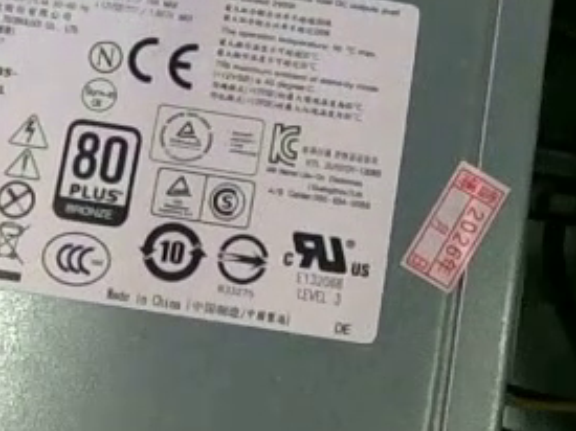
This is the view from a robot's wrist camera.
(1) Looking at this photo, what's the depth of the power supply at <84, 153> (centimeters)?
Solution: 10.0 centimeters.
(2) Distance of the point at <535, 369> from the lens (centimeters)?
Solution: 24.6 centimeters.
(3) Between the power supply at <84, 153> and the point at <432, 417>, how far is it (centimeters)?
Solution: 5.1 centimeters.
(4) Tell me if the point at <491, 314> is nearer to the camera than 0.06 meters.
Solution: No.
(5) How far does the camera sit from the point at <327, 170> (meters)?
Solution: 0.100 meters.
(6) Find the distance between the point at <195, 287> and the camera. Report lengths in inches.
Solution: 3.8 inches.
